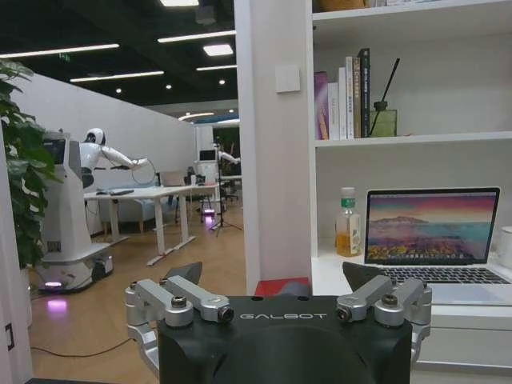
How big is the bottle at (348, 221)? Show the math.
Physical span: about 20.1 cm
Edges: (348, 187), (348, 256)
Span in the image = 256 - 187 = 69 px
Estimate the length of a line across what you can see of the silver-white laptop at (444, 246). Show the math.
Physical span: about 29.8 cm
Edges: (365, 246), (490, 246)
Span in the image = 490 - 365 = 125 px
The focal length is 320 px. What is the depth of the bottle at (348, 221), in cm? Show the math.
Depth = focal length * physical span / span in the image = 320 * 20.1 / 69 = 93.2 cm
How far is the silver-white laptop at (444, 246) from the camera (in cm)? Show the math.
Depth = focal length * physical span / span in the image = 320 * 29.8 / 125 = 76.3 cm
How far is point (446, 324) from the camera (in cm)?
57.0
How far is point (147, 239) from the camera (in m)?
4.295
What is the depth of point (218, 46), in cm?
653.4
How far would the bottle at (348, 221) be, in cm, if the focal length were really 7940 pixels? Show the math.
Depth = focal length * physical span / span in the image = 7940 * 20.1 / 69 = 2313.0 cm
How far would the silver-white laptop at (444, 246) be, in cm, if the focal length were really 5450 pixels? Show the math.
Depth = focal length * physical span / span in the image = 5450 * 29.8 / 125 = 1299.3 cm
